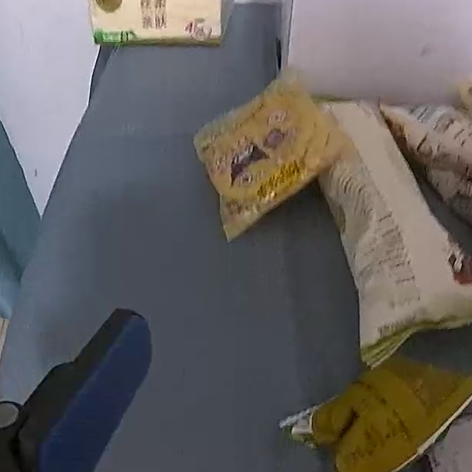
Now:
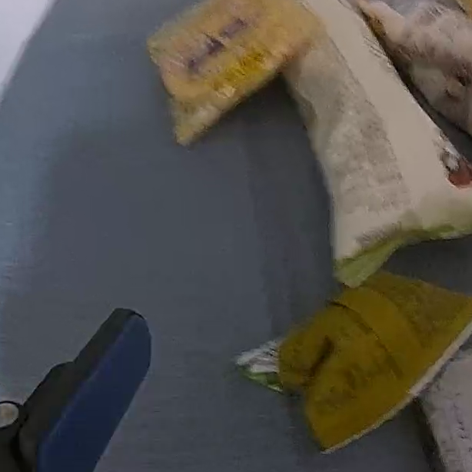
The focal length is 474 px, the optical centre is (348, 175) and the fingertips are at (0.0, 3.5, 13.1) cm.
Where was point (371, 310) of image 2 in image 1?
[387, 387]
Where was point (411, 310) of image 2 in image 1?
[419, 387]
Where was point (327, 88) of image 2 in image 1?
[354, 197]
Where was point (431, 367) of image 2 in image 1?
[436, 431]
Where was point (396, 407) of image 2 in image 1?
[407, 461]
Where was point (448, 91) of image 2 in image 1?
[460, 191]
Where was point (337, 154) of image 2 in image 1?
[363, 255]
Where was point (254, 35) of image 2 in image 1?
[292, 148]
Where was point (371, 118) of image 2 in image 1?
[390, 225]
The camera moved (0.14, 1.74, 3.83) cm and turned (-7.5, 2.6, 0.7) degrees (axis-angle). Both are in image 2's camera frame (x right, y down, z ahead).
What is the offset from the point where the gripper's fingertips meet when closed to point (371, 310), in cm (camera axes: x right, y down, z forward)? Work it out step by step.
Match in image 1: (387, 387)
Lens distortion: too large to triangulate
Depth by eye ≈ 13.1 cm
Right of the camera = (x - centre x) × depth / focal length = (371 - 348) × 13.1 / 474 = 0.6 cm
Down from the camera = (y - centre y) × depth / focal length = (310 - 175) × 13.1 / 474 = 3.7 cm
Offset = (right, down, depth) - fingertips = (0.6, 3.7, 13.1) - (0.0, 3.5, 13.1) = (0.6, 0.2, 0.0) cm
If I closed now, would that point be between the fingertips? yes
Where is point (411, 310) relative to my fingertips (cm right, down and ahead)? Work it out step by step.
Match in image 1: (419, 387)
Lens distortion: too large to triangulate
Depth by eye ≈ 13.3 cm
Right of the camera = (x - centre x) × depth / focal length = (411 - 348) × 13.3 / 474 = 1.8 cm
Down from the camera = (y - centre y) × depth / focal length = (310 - 175) × 13.3 / 474 = 3.8 cm
Offset = (right, down, depth) - fingertips = (1.8, 3.8, 13.3) - (0.0, 3.5, 13.1) = (1.8, 0.3, 0.2) cm
If I closed now, would that point be between the fingertips? yes
